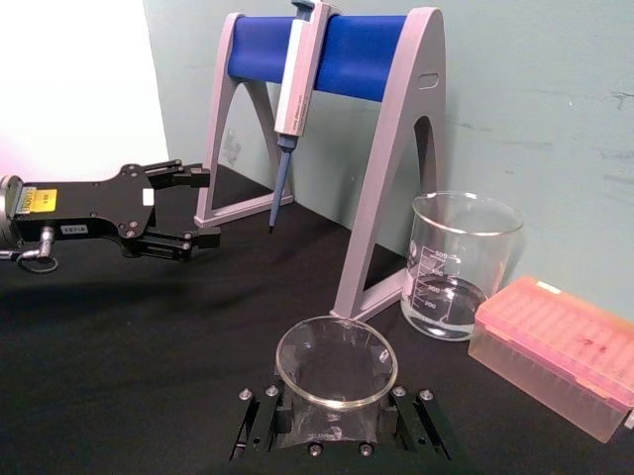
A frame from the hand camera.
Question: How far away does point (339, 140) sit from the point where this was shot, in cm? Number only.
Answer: 54

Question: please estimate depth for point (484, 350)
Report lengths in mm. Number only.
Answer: 335

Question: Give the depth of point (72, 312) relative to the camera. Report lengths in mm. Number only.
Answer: 385

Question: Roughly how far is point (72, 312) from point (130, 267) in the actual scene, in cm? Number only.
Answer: 9

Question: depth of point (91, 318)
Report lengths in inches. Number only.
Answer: 15

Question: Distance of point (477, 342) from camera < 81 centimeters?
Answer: Yes

